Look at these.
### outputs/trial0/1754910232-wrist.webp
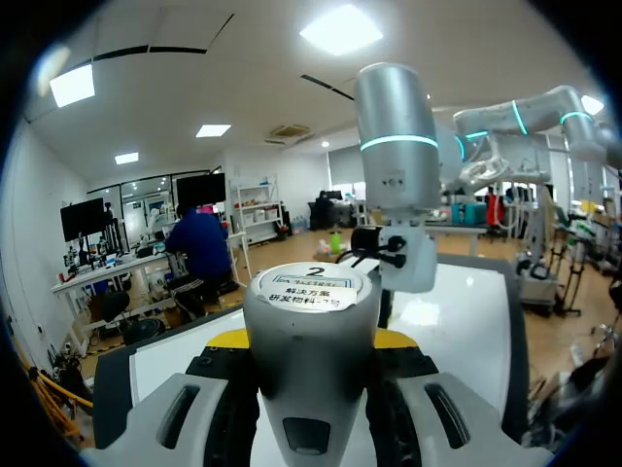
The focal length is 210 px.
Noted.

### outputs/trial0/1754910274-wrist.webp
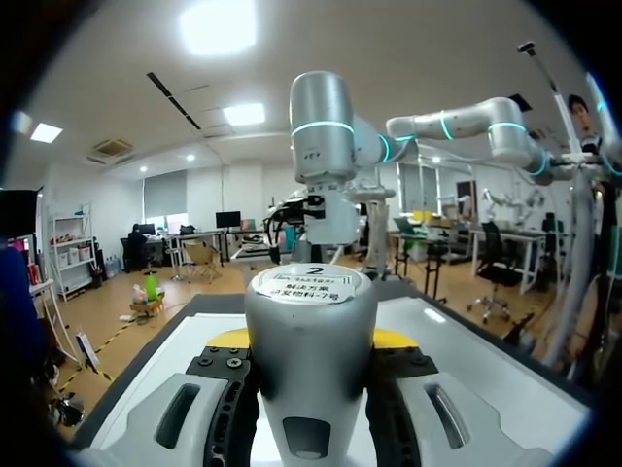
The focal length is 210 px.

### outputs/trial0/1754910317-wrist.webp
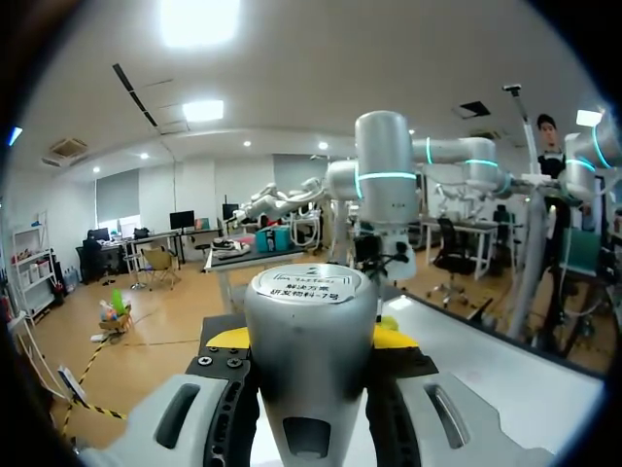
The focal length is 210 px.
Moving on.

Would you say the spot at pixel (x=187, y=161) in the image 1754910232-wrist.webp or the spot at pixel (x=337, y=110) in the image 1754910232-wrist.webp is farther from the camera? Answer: spot at pixel (x=187, y=161) in the image 1754910232-wrist.webp
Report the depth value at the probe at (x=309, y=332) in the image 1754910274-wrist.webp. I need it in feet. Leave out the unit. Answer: 0.2
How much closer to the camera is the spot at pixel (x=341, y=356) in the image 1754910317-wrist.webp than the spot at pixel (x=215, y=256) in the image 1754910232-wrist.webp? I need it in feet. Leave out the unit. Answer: 4.9
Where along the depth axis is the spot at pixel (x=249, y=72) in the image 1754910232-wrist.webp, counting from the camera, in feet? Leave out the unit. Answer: 5.6
